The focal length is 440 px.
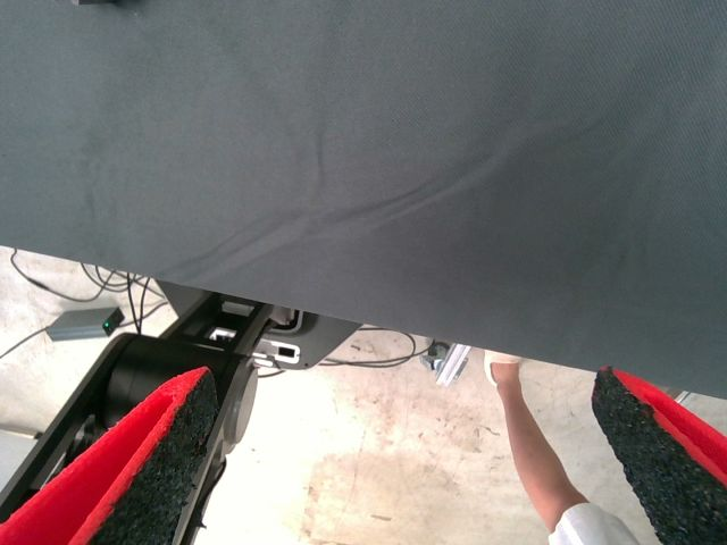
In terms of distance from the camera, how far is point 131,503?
0.065 metres

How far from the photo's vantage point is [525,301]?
244 mm

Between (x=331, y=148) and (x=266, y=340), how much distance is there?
34.78 inches

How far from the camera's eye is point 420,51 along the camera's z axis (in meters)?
0.180

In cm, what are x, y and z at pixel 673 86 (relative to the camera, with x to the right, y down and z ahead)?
(12.7, -8.0, 17.9)

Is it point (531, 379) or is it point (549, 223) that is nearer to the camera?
point (549, 223)

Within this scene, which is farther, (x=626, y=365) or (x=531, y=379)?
(x=531, y=379)

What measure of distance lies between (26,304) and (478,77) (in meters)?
1.795

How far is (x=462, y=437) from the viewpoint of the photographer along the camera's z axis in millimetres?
1755

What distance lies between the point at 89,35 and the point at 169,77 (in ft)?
0.117

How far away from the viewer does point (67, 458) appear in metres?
0.455

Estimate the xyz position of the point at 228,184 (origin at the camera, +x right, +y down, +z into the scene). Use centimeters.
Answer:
(-6.9, -4.8, 22.0)

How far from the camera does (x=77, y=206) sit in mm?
233

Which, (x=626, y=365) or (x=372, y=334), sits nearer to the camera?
(x=626, y=365)

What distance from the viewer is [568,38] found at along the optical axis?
173 mm

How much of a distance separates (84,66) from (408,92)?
145mm

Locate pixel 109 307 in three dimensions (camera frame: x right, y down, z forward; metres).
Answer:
(-0.873, 0.091, 1.477)

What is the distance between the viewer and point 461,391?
1605 millimetres

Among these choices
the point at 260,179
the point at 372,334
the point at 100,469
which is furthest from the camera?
the point at 372,334

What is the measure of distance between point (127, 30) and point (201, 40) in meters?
0.032

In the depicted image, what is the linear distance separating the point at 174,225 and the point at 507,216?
17.4cm

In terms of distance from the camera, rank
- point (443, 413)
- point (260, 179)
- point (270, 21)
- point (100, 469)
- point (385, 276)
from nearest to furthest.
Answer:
point (100, 469), point (270, 21), point (260, 179), point (385, 276), point (443, 413)

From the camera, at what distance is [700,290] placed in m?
0.231
